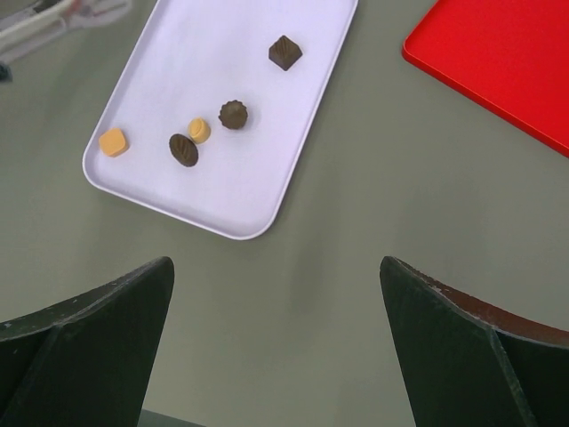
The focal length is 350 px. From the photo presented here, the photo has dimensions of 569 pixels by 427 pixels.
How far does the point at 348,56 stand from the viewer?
1.198 ft

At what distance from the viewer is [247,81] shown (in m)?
0.373

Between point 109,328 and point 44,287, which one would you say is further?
point 44,287

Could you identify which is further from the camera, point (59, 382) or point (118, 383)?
point (118, 383)

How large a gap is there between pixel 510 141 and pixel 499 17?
13.6cm

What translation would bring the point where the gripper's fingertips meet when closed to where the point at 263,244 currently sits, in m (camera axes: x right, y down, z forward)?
(-0.016, 0.007, 0.188)

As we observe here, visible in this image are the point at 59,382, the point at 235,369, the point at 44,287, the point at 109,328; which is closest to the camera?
the point at 59,382

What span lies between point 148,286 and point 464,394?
0.100m

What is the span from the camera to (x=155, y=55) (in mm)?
394

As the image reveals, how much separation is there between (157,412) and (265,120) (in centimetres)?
30.0

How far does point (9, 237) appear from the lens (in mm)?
375

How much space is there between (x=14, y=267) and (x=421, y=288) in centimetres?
42.2

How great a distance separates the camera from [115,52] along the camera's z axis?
0.404 m

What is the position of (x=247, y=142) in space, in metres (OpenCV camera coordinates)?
(-0.038, -0.076, 0.358)

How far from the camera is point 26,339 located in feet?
0.215

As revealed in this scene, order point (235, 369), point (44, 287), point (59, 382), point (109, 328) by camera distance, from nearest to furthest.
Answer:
point (59, 382)
point (109, 328)
point (235, 369)
point (44, 287)

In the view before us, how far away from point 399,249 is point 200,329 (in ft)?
0.659

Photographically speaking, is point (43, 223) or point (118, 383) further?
point (43, 223)

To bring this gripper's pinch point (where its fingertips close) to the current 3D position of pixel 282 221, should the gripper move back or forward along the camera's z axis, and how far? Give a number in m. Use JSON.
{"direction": "forward", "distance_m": 0.190}

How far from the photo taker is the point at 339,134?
1.145ft

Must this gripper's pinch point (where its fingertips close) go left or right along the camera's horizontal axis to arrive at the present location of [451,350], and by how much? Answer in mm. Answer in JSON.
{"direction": "right", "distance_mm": 46}

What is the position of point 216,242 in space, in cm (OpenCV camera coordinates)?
(-6.7, 2.5, 34.3)

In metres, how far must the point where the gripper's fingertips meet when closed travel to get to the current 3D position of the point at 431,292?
0.067

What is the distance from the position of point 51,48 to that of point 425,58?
435mm

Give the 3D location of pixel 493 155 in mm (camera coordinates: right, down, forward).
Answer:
(198, -58, 326)

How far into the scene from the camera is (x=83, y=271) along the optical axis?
0.356 m

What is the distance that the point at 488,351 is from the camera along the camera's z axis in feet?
0.237
